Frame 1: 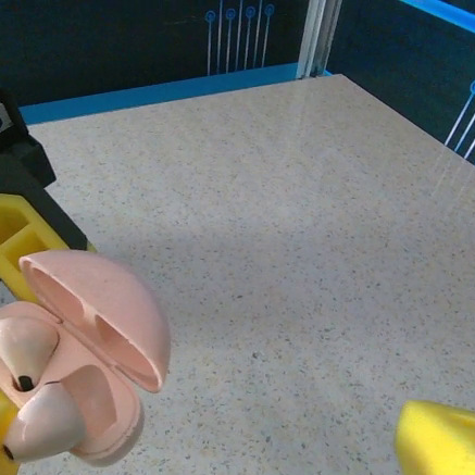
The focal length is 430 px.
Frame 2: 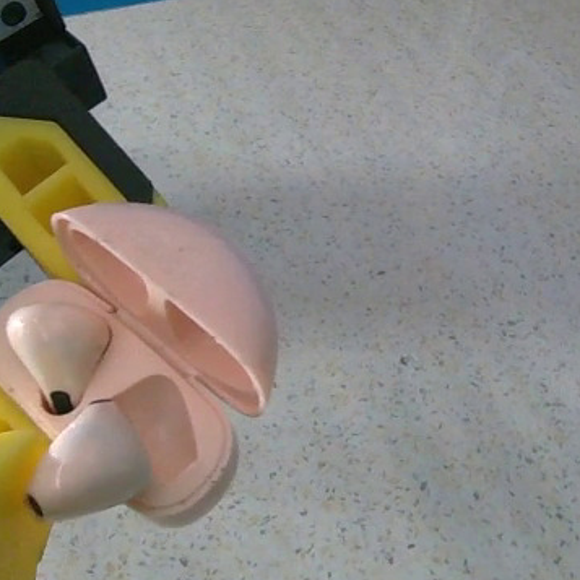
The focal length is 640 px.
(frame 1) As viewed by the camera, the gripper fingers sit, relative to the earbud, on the right.
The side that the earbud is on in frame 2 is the left.
